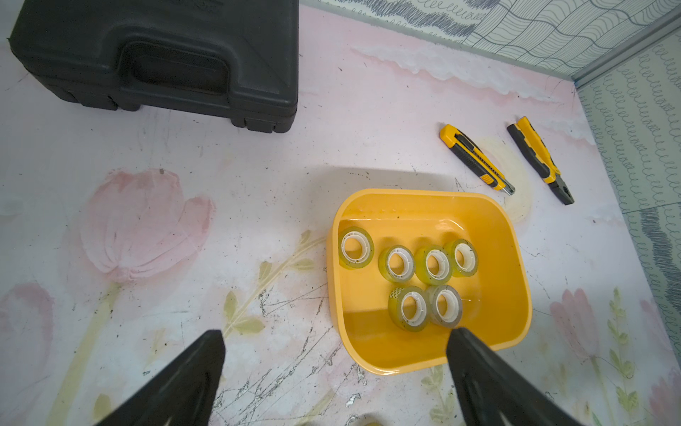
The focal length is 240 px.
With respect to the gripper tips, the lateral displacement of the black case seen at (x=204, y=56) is 13 centimetres left.
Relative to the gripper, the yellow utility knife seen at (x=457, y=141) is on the right.
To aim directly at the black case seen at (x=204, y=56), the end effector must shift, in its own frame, up.
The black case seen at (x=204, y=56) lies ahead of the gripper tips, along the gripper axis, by 22 centimetres.
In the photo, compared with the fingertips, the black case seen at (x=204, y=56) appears higher.
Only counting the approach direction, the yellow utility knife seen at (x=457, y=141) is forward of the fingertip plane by 32 centimetres.
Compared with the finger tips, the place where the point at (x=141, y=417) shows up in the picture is lower.
